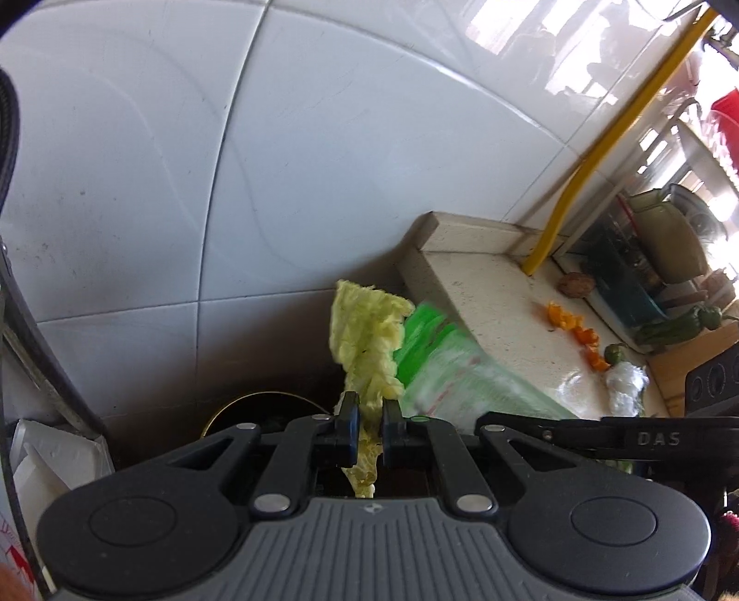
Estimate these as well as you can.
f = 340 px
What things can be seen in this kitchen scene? gripper, crumpled yellow item, green and clear plastic bag, tiled wall, yellow pipe, countertop, orange pieces, dish rack
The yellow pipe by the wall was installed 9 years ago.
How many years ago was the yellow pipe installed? 9 years ago
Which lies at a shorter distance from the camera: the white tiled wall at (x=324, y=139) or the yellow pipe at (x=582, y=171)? the white tiled wall
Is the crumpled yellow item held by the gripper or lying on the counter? held by the gripper
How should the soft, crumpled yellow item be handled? Grip it gently but securely so it doesn't tear or slip out of the jaws.
